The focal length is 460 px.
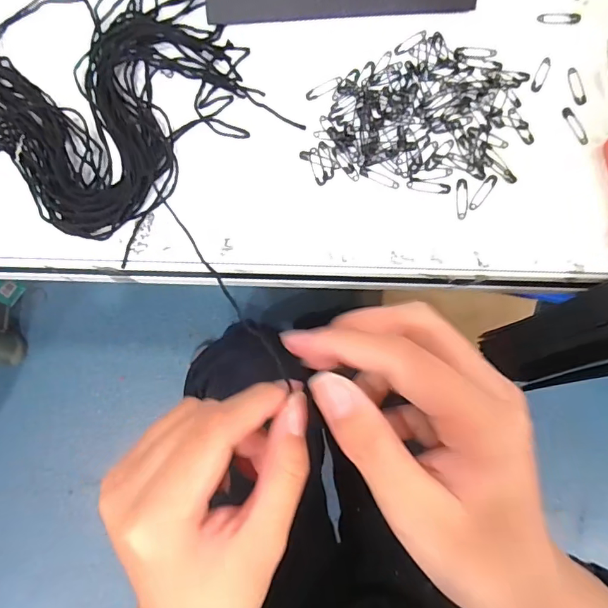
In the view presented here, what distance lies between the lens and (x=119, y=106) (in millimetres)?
209

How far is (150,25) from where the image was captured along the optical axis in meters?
0.226

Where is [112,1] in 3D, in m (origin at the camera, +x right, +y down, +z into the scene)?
(-0.094, -0.144, 0.228)

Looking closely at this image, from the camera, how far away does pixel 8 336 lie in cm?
85.5

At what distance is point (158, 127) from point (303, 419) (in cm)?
14.3

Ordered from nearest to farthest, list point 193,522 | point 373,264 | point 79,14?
point 193,522
point 373,264
point 79,14

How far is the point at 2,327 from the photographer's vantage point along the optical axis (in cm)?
84.9

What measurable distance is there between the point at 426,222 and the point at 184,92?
0.125 metres

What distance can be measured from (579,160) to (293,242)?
133 millimetres

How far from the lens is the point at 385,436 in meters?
0.162

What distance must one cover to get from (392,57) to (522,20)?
66 mm

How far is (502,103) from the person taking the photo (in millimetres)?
230

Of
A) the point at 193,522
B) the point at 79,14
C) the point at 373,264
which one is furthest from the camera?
the point at 79,14

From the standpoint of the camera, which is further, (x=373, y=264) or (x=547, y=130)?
(x=547, y=130)

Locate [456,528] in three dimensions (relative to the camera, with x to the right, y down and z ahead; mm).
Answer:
(52, 79, 160)

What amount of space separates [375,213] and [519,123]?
7.9 centimetres

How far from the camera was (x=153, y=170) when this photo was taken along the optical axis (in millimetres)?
199

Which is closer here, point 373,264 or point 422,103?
point 373,264

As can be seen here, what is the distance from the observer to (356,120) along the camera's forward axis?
0.222m

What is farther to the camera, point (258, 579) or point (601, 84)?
point (601, 84)

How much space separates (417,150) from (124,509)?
0.629ft

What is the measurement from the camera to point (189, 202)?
0.203 metres

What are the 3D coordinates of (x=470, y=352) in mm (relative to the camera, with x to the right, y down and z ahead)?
(62, 20, 183)
